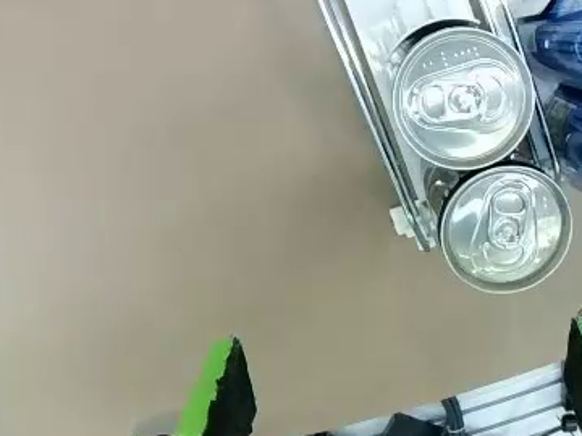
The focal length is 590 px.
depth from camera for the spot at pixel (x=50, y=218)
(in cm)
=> Depth: 38.4 cm.
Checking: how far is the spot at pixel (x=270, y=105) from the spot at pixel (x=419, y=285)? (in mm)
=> Roughly 143 mm in a straight line.
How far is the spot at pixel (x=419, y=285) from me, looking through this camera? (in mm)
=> Approximately 358 mm.
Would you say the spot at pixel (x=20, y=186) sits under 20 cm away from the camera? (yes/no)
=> No
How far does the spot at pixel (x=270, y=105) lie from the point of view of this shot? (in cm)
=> I'd estimate 33.7 cm.
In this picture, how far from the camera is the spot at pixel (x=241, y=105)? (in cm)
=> Maybe 33.9 cm.
